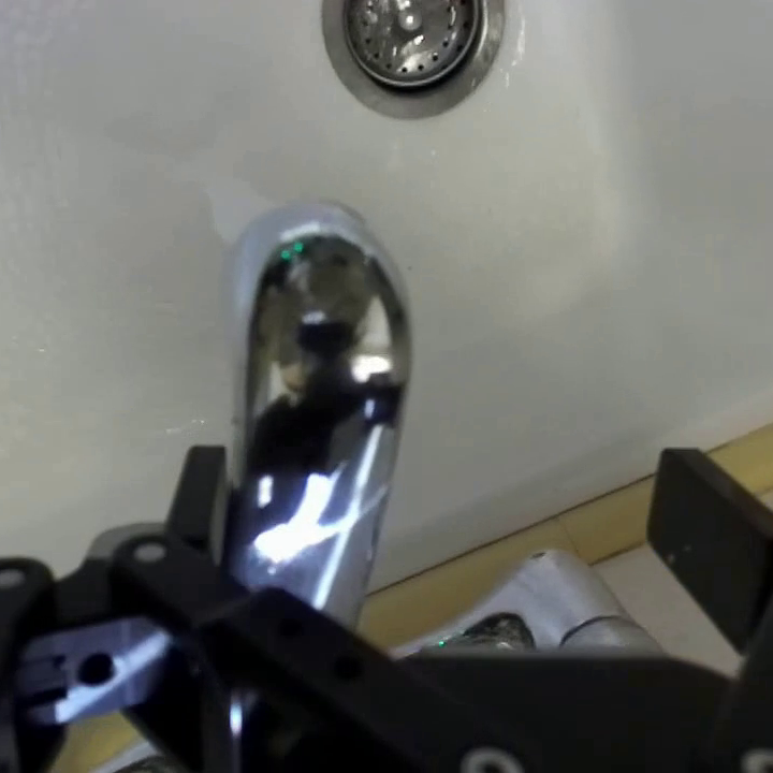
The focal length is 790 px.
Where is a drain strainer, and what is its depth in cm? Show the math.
Position in the image: (410, 35)
Edges: (348, 44), (471, 44)
Apparent size = 471 - 348 = 123 px
Real size ≈ 7.6 cm
Distance = focal length * real size / apparent size = 790 * 7.6 / 123 = 48.8 cm
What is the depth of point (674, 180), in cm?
48.2
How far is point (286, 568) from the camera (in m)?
0.15
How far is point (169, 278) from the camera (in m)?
0.48
